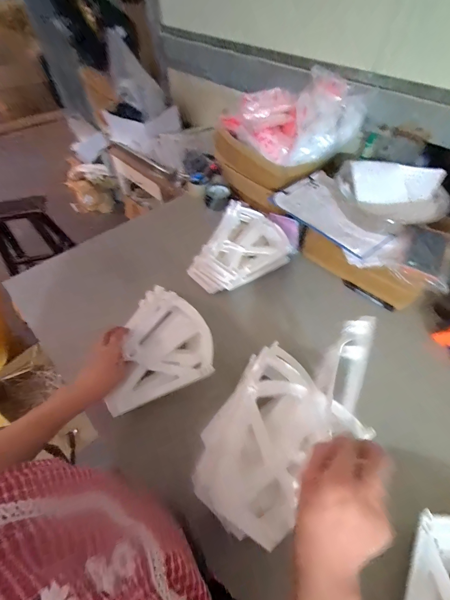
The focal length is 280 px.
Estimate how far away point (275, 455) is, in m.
0.454
